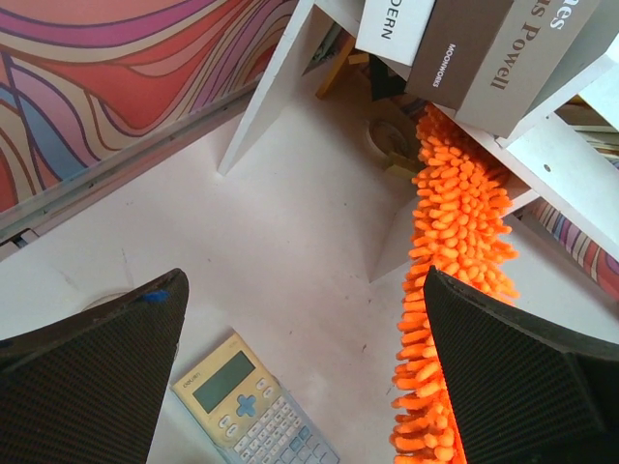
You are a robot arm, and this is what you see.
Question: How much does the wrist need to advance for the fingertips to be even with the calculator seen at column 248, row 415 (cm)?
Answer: 1.0

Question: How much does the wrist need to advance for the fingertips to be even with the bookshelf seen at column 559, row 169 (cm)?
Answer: 18.0

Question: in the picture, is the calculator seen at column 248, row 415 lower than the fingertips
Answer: yes

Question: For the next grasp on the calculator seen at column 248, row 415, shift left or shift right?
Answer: left

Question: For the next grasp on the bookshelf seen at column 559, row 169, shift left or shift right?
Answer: right

